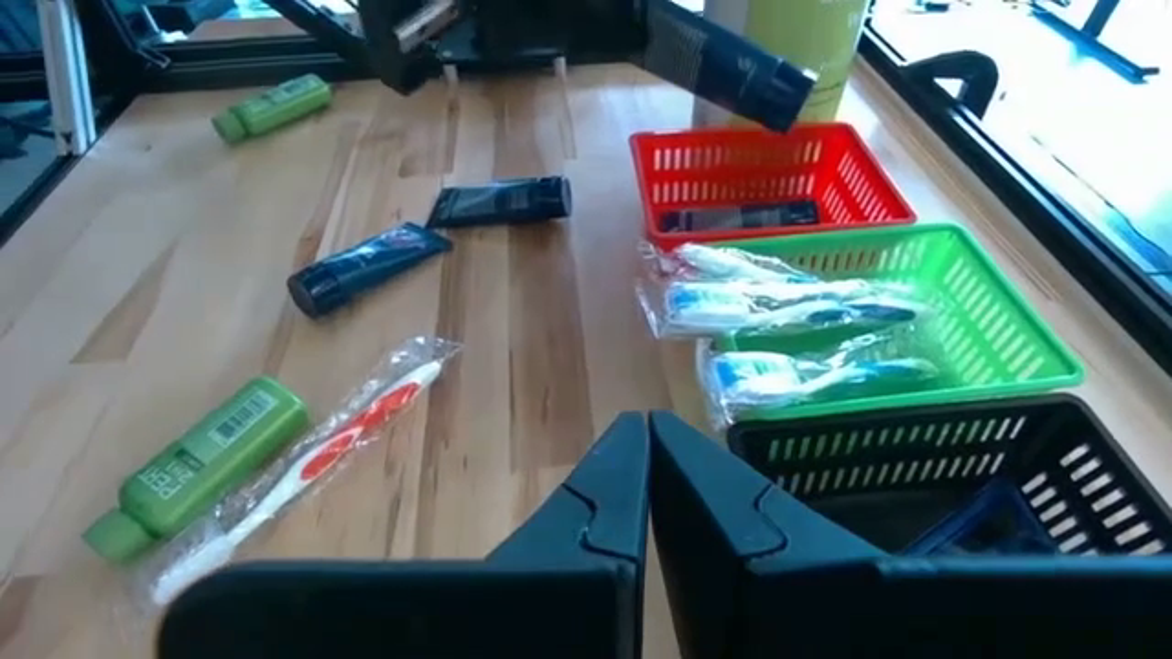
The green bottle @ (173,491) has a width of 0.034 m.
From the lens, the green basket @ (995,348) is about 0.295 m away.
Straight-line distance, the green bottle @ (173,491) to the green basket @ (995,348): 0.394 m.
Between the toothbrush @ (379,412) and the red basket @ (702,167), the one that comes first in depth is the toothbrush.
